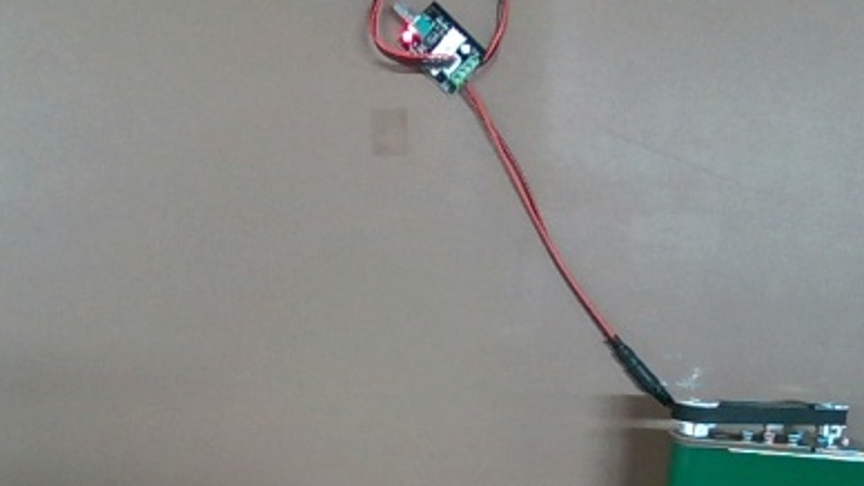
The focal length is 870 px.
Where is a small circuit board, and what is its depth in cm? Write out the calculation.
Position in the image: (433, 34)
Endpoints: (410, 16), (468, 74)
Span in the image = sqrt((468 - 410)**2 + (74 - 16)**2) = 82 px
Real span ~ 5.2 cm
Depth = focal length * real span / span in the image = 870 * 5.2 / 82 = 55.2 cm
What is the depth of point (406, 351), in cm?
57.5
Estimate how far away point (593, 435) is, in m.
0.584
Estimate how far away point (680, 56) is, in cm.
55.6
